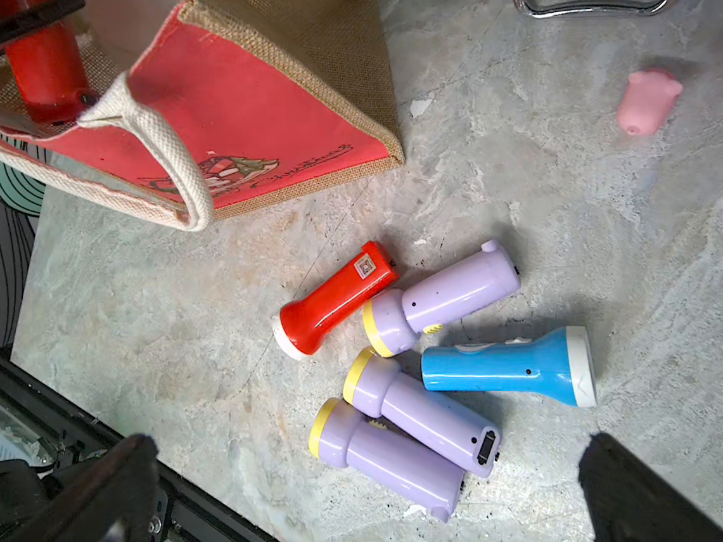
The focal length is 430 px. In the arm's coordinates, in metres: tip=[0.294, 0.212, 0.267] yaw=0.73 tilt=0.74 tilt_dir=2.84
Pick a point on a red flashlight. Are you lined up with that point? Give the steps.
Red flashlight: pixel (303, 321)
Spot straight below the gripper: (507, 335)
Offset right in the image ≈ -0.162 m
Offset up in the image ≈ 0.007 m
Image right, in the arm's axes = (cos(yaw), sin(yaw)) = (cos(0.73), sin(0.73)) = (0.745, 0.667)
Image up, in the arm's axes = (-sin(yaw), cos(yaw)) = (-0.667, 0.745)
Move = offset right × image right + offset up × image up = -0.162 × (0.745, 0.667) + 0.007 × (-0.667, 0.745) = (-0.125, -0.103) m
Target = tip + move = (0.294, 0.212) + (-0.125, -0.103) = (0.169, 0.109) m
Length of the move = √((-0.125)² + (-0.103)²) = 0.162 m
Lined up (within 0.02 m)? 0.162 ≥ 0.02, so no
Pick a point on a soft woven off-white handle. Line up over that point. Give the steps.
Soft woven off-white handle: pixel (117, 110)
Spot straight below the gripper: (507, 335)
Offset right in the image ≈ -0.144 m
Offset up in the image ≈ 0.112 m
Image right, in the arm's axes = (cos(yaw), sin(yaw)) = (cos(0.73), sin(0.73)) = (0.745, 0.667)
Image up, in the arm's axes = (-sin(yaw), cos(yaw)) = (-0.667, 0.745)
Move = offset right × image right + offset up × image up = -0.144 × (0.745, 0.667) + 0.112 × (-0.667, 0.745) = (-0.182, -0.013) m
Target = tip + move = (0.294, 0.212) + (-0.182, -0.013) = (0.112, 0.199) m
Length of the move = √((-0.182)² + (-0.013)²) = 0.182 m
Lined up before moving (within 0.02 m)? 0.182 ≥ 0.02, so no
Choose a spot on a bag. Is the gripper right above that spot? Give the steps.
Bag: pixel (227, 28)
Spot straight below the gripper: (507, 335)
Offset right in the image ≈ -0.093 m
Offset up in the image ≈ 0.146 m
Image right, in the arm's axes = (cos(yaw), sin(yaw)) = (cos(0.73), sin(0.73)) = (0.745, 0.667)
Image up, in the arm's axes = (-sin(yaw), cos(yaw)) = (-0.667, 0.745)
Move = offset right × image right + offset up × image up = -0.093 × (0.745, 0.667) + 0.146 × (-0.667, 0.745) = (-0.167, 0.047) m
Target = tip + move = (0.294, 0.212) + (-0.167, 0.047) = (0.127, 0.259) m
Length of the move = √((-0.167)² + 0.047²) = 0.173 m
Lined up (within 0.02 m)? 0.173 ≥ 0.02, so no
